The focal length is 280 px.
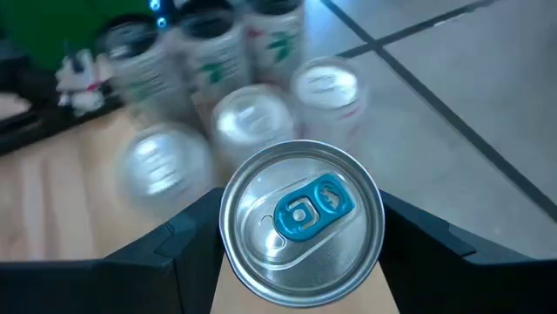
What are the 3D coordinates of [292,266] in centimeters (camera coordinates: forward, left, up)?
(8.4, -0.5, -3.2)

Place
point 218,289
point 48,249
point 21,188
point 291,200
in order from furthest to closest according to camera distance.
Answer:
point 21,188
point 48,249
point 218,289
point 291,200

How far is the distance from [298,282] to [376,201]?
0.114 ft

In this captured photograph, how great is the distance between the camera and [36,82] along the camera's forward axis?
469 millimetres

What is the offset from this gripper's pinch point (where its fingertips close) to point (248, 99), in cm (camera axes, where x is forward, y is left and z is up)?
(11.6, 3.3, 6.3)

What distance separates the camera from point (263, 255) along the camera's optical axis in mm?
85

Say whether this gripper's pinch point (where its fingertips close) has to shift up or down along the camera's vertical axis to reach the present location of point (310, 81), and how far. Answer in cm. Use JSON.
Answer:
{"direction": "up", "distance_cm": 7.9}

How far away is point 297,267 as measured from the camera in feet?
0.27

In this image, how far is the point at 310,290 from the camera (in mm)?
81

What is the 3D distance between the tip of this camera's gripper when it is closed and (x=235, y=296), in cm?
34.3

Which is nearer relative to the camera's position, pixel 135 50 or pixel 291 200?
pixel 291 200

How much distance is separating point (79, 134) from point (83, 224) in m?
0.20

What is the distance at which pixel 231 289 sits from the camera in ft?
1.31

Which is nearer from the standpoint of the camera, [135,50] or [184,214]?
[184,214]

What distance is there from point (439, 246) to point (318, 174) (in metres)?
0.04

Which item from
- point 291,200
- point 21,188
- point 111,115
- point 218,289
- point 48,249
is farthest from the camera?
point 111,115

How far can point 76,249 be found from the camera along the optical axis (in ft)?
1.43

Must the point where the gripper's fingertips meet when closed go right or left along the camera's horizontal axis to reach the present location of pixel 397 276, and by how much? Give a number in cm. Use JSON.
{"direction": "right", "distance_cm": 2.6}

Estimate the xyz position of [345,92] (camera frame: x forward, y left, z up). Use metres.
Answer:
(0.225, -0.054, 0.050)

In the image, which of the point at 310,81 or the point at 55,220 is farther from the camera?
the point at 55,220

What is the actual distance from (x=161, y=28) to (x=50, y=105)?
437 mm

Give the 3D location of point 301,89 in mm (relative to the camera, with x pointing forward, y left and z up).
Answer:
(226, -20, 53)

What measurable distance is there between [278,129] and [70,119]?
53.6 centimetres

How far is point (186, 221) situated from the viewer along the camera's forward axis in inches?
3.03

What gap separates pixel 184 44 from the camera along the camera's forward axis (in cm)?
21.5

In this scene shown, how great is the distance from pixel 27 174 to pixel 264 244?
620 millimetres

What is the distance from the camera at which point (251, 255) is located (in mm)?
85
